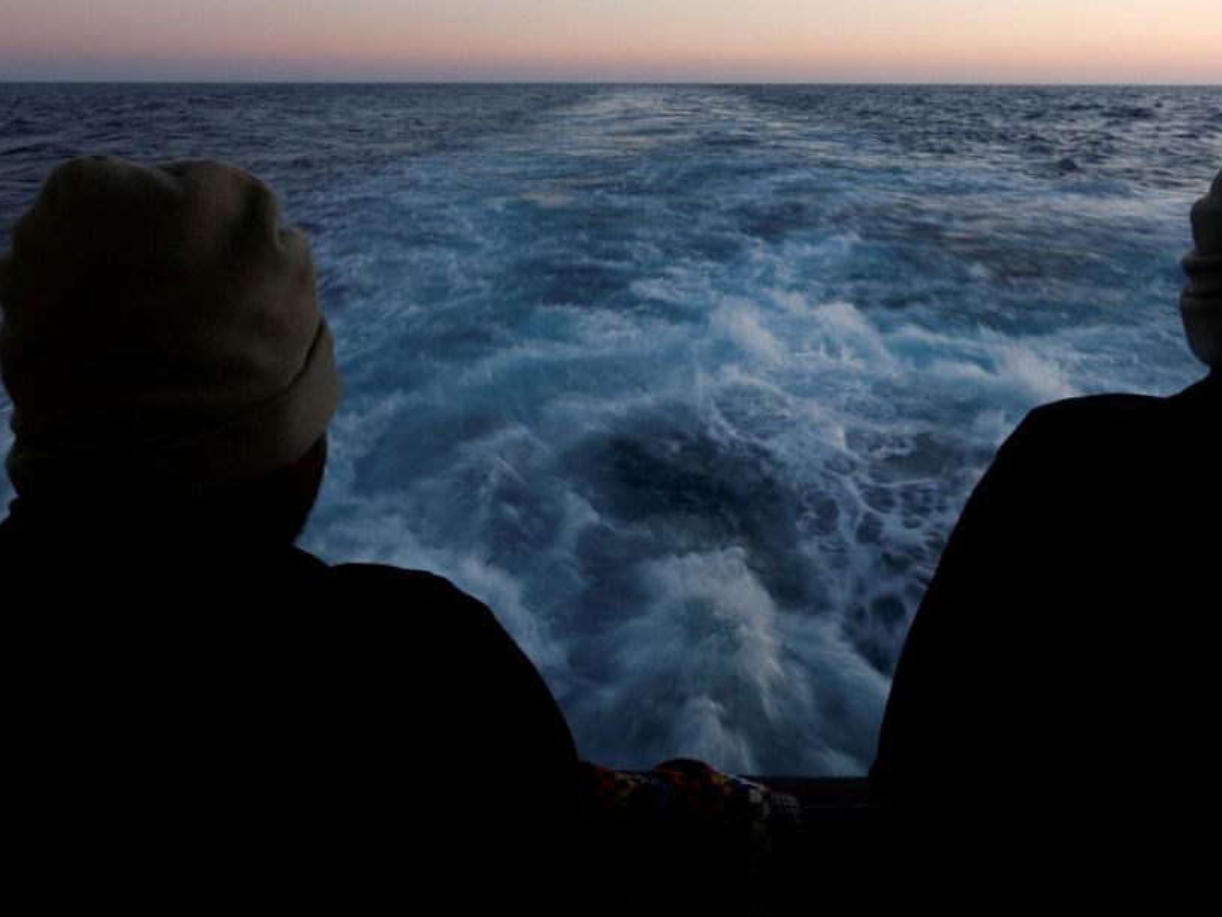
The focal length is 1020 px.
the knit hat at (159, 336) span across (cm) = 20.1
